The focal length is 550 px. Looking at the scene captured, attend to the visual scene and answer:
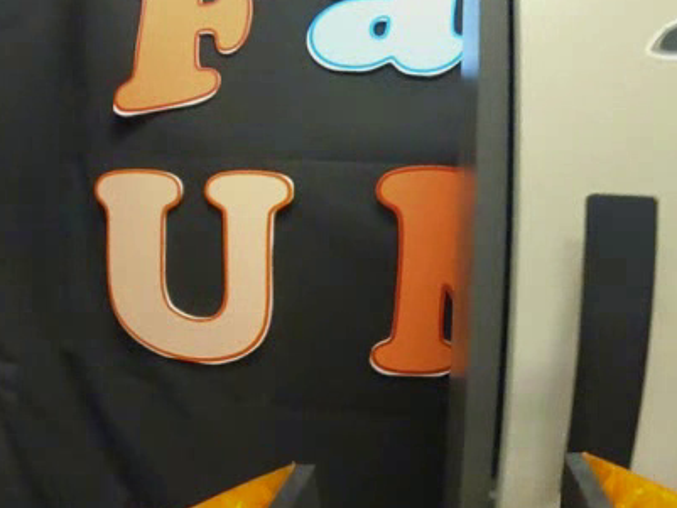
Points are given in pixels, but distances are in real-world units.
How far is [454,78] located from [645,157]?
50.0 centimetres

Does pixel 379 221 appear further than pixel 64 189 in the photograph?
No

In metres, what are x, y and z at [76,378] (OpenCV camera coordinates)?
(-0.456, 0.244, 0.829)

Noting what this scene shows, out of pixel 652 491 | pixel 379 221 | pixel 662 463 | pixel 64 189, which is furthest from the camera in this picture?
pixel 64 189

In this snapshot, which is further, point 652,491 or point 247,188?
point 247,188

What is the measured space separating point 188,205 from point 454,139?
382 mm

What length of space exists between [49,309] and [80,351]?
9.3 cm

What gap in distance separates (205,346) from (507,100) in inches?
24.50

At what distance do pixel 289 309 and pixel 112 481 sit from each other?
1.749 feet

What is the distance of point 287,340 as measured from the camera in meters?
0.725

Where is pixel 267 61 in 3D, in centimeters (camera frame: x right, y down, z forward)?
(-11.1, -31.1, 73.3)

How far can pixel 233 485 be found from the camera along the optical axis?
0.774 metres

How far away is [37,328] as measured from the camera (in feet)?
2.654

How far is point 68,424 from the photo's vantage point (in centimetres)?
81.9

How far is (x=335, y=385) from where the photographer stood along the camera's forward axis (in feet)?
2.341

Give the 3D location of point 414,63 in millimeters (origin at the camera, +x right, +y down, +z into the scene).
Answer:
(98, -296, 691)

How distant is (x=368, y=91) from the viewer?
699 millimetres

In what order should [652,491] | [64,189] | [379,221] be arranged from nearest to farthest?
[652,491] → [379,221] → [64,189]

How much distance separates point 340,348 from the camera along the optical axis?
70.8 centimetres

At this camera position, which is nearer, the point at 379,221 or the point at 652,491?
the point at 652,491

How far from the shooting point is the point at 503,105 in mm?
248

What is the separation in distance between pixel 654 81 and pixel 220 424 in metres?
0.749

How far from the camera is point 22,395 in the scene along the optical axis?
0.798 meters
